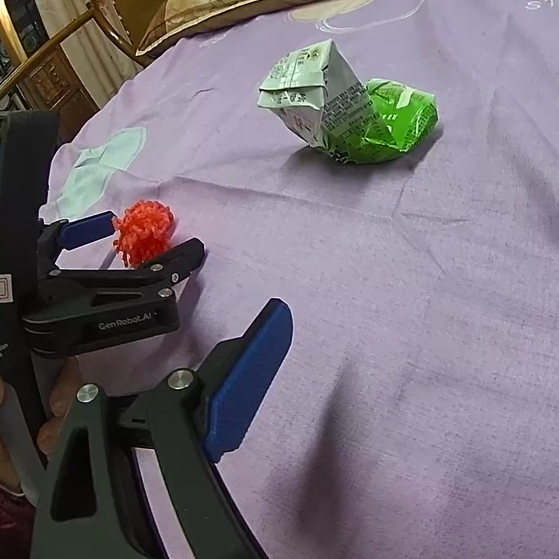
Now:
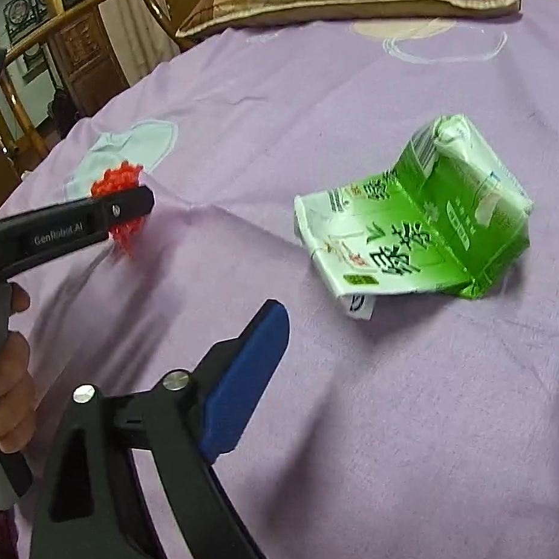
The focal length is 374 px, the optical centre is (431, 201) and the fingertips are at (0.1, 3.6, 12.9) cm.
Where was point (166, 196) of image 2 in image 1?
[139, 181]
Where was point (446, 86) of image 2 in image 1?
[368, 46]
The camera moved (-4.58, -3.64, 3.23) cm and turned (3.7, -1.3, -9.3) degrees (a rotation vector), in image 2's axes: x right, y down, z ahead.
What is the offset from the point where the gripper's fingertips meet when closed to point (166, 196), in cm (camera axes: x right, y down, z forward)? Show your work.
Match in image 1: (139, 181)
Lens distortion: too large to triangulate
Depth ≈ 23.1 cm
Right of the camera ≈ -20.1 cm
Down from the camera ≈ -0.4 cm
Offset = (right, down, depth) − fingertips = (-20.1, -0.4, 23.1) − (0.1, 3.6, 12.9) = (-20.2, -4.0, 10.2) cm
Would closing now pinch that exact spot? no
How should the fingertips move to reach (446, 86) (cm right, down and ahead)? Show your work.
Match in image 1: (368, 46)
Lens distortion: too large to triangulate
Depth ≈ 33.1 cm
Right of the camera ≈ 1.4 cm
Down from the camera ≈ -10.6 cm
Offset = (right, down, depth) − fingertips = (1.4, -10.6, 33.1) − (0.1, 3.6, 12.9) = (1.3, -14.2, 20.2) cm
Would closing now pinch that exact spot? no
